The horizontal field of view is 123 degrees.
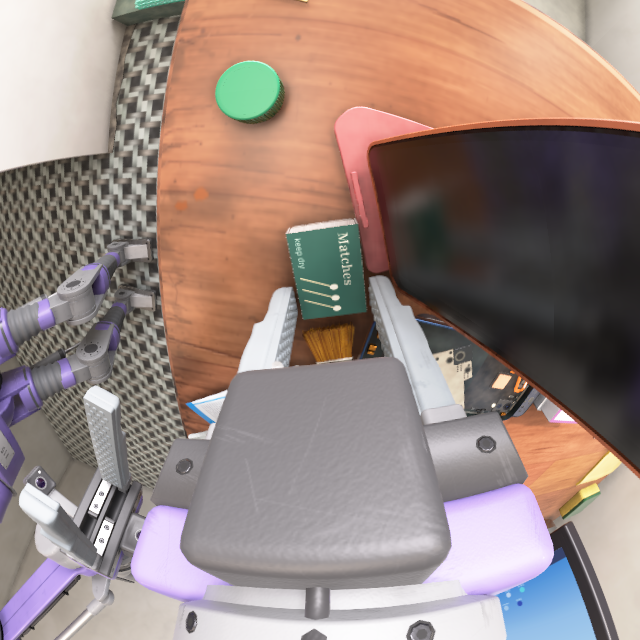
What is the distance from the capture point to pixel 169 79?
0.363 ft

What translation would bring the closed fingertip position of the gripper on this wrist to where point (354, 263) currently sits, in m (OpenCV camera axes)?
(0.011, -0.015, -0.017)

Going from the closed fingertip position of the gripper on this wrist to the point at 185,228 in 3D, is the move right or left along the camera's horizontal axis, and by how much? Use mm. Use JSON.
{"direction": "left", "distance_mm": 85}

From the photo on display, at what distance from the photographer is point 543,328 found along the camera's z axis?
0.227ft

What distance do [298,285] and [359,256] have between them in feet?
0.117

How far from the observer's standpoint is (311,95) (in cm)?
12.0

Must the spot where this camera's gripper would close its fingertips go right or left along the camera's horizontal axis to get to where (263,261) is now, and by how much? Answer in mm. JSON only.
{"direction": "left", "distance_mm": 39}

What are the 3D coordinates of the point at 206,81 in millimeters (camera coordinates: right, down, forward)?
(-60, -126, 113)

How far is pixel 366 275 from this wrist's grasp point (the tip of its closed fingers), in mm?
23

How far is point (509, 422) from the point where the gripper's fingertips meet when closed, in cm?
22.6

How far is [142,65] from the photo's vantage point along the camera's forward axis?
586mm

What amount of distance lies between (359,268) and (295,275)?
0.034m

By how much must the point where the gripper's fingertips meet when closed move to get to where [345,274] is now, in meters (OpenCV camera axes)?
(0.006, -0.010, -0.014)

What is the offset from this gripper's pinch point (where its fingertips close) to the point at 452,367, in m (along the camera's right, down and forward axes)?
(0.085, 0.047, 0.024)

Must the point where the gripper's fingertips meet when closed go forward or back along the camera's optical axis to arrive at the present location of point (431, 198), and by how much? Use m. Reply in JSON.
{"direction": "back", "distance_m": 0.069}

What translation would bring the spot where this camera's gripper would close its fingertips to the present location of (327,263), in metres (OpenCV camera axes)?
(-0.003, -0.015, -0.017)

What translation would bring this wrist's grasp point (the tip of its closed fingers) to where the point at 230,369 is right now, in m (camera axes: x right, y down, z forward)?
(-0.072, 0.050, 0.040)

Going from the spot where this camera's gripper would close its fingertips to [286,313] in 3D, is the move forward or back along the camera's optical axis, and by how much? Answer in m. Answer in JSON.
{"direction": "back", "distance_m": 0.028}

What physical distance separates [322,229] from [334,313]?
0.048 meters

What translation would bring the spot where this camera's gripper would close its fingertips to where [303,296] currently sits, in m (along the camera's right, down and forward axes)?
(-0.016, 0.001, -0.007)
